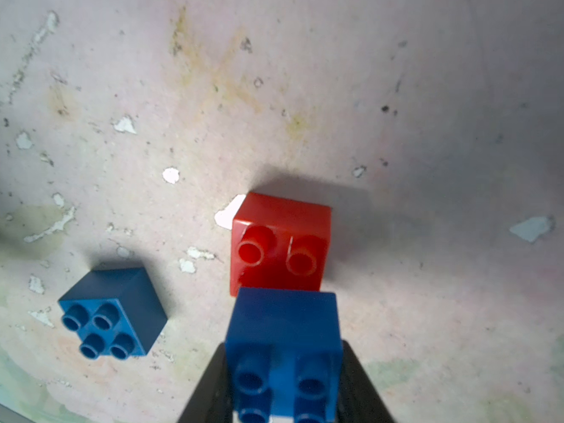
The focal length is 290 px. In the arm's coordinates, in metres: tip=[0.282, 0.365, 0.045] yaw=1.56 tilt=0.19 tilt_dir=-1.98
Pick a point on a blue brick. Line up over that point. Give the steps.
Blue brick: pixel (281, 323)
Going straight down, the gripper lands at: (277, 351)
Gap right in the picture: about 0.003 m
Gap up in the picture: about 0.019 m
Picture right, in the arm's axes = (cos(yaw), sin(yaw)) = (cos(1.56), sin(1.56)) = (0.011, 1.000)
Picture up, in the arm's axes = (-sin(yaw), cos(yaw)) = (-1.000, 0.011)
Move = gap right * picture right + gap up * picture up = 0.003 * (0.011, 1.000) + 0.019 * (-1.000, 0.011) = (-0.019, 0.003) m
Goal = tip + move = (0.282, 0.365) + (-0.019, 0.003) = (0.263, 0.368) m
Length of the move = sqrt((-0.019)^2 + 0.003^2) = 0.019 m
Lined up already (within 0.02 m)? 0.019 < 0.02, so yes
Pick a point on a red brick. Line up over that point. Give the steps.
Red brick: pixel (281, 245)
Going straight down, the gripper lands at: (277, 351)
Gap right in the picture: about 0.000 m
Gap up in the picture: about 0.033 m
Picture right, in the arm's axes = (cos(yaw), sin(yaw)) = (cos(1.56), sin(1.56)) = (0.011, 1.000)
Picture up, in the arm's axes = (-sin(yaw), cos(yaw)) = (-1.000, 0.011)
Move = gap right * picture right + gap up * picture up = 0.000 * (0.011, 1.000) + 0.033 * (-1.000, 0.011) = (-0.033, 0.000) m
Goal = tip + move = (0.282, 0.365) + (-0.033, 0.000) = (0.249, 0.365) m
Length of the move = sqrt((-0.033)^2 + 0.000^2) = 0.033 m
Lined up already (within 0.02 m)? 0.033 >= 0.02, so no
